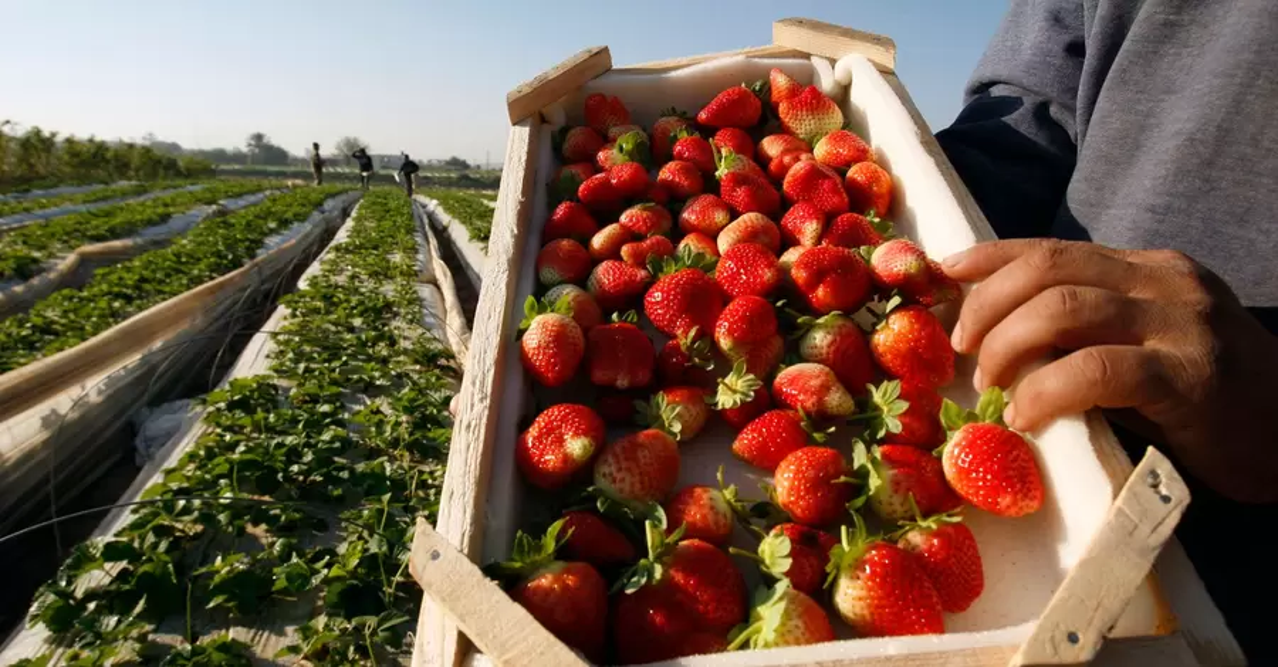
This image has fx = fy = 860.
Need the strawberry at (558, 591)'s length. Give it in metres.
From one end to the other, the strawberry at (558, 591) is roughly 0.044 metres.

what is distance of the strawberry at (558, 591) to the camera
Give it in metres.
Seen from the camera, the strawberry at (558, 591) lies at a depth of 0.262 metres.

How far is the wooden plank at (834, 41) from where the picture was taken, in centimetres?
The camera is separated from the wooden plank at (834, 41) by 50.9 centimetres.

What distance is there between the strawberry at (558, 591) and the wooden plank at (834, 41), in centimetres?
The direct distance between the strawberry at (558, 591) and the wooden plank at (834, 41) works out to 38.0 centimetres.

